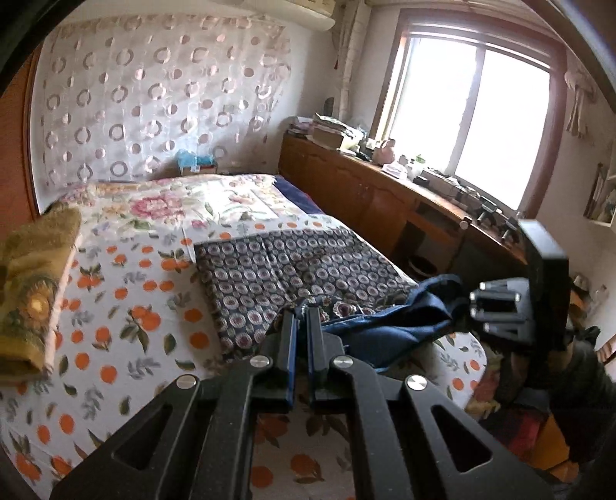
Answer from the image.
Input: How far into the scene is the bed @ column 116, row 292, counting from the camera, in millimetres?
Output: 228 mm.
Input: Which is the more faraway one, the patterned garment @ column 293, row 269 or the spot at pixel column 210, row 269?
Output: The patterned garment @ column 293, row 269.
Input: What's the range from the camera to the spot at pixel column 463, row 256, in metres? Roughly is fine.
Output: 0.71 m.
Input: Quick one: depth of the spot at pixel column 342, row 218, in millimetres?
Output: 1801 mm.
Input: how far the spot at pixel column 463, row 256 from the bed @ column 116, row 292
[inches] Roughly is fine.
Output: 37 in.
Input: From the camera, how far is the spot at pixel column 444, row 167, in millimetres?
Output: 1509 mm.
